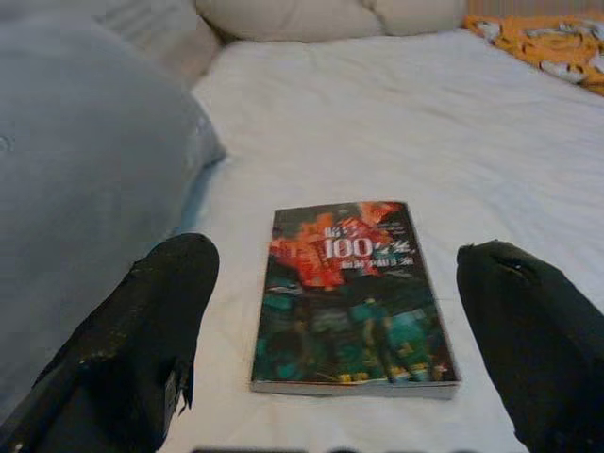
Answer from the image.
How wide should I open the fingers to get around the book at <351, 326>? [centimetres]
I'd estimate 14.1cm.
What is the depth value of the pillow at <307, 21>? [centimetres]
Close to 97.4cm.
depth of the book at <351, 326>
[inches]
Somewhere near 11.6in.
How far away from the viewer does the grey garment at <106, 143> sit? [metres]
It's 0.293m away.
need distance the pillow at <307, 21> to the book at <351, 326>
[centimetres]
Approximately 91.4cm.
